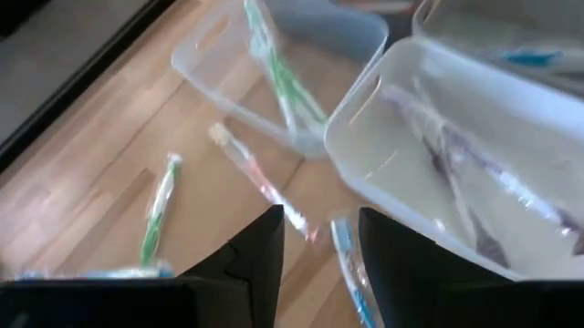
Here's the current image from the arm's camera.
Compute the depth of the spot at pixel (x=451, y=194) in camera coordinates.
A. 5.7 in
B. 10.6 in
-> B
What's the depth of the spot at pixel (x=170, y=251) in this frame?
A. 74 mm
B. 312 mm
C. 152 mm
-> B
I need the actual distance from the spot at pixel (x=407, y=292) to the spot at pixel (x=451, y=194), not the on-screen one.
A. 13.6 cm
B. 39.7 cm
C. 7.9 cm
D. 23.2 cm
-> D
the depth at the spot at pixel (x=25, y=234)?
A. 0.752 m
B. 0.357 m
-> B
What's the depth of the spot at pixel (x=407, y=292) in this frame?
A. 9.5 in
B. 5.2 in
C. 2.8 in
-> C
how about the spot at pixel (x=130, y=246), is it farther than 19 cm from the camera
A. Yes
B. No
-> A
